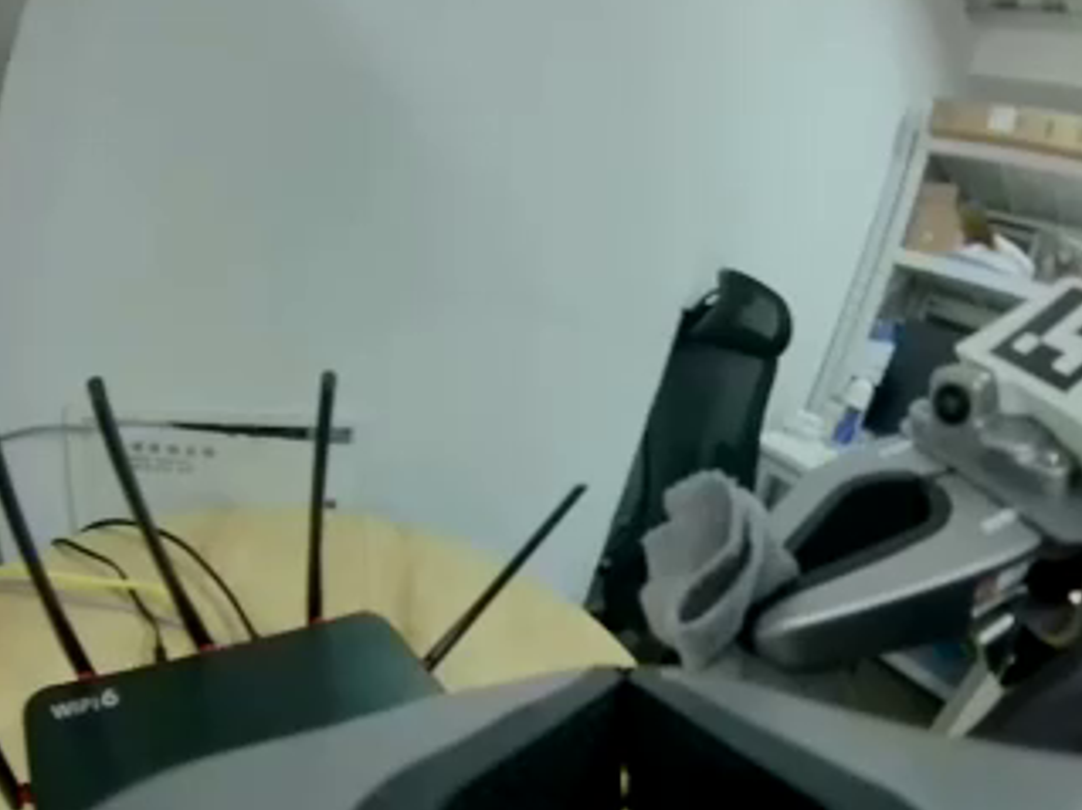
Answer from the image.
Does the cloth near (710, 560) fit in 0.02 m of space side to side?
No
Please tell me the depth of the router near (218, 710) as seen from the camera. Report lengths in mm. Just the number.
228
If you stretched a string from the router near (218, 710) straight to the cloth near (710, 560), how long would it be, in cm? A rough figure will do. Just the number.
29
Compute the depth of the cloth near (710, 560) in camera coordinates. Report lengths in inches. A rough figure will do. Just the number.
6
